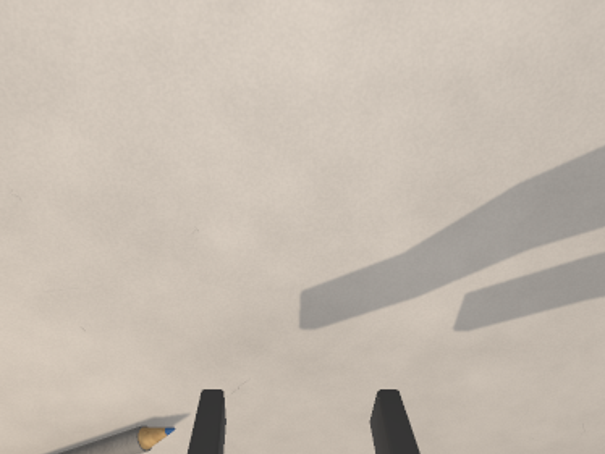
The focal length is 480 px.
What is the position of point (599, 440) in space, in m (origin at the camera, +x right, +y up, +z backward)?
(0.124, -0.090, -0.200)

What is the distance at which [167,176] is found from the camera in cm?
11.9

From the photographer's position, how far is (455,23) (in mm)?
102

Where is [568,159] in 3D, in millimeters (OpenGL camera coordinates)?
(65, 16, -121)

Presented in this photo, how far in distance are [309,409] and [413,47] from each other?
13.2cm

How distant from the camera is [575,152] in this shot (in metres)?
0.12

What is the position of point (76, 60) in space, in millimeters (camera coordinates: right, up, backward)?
(-48, 35, -102)

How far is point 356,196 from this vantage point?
0.409 feet

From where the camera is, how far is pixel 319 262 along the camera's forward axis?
0.449 ft

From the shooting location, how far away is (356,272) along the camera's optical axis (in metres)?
0.14

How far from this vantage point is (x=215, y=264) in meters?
0.14

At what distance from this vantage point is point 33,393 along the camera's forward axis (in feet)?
0.55

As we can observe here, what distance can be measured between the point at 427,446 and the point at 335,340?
81mm

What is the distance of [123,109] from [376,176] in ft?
0.20

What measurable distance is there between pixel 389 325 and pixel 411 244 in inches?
1.29

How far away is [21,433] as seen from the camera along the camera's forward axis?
18.1cm
